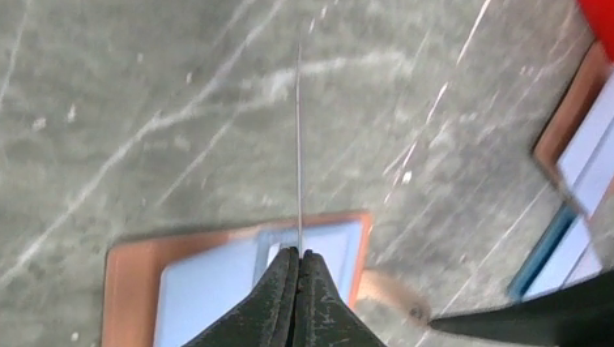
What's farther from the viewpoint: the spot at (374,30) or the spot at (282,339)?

spot at (374,30)

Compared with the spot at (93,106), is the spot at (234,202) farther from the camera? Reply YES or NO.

YES

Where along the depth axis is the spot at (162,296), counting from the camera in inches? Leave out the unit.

10.7

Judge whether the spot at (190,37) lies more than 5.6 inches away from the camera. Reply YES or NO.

YES

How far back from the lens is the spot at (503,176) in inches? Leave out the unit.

16.8

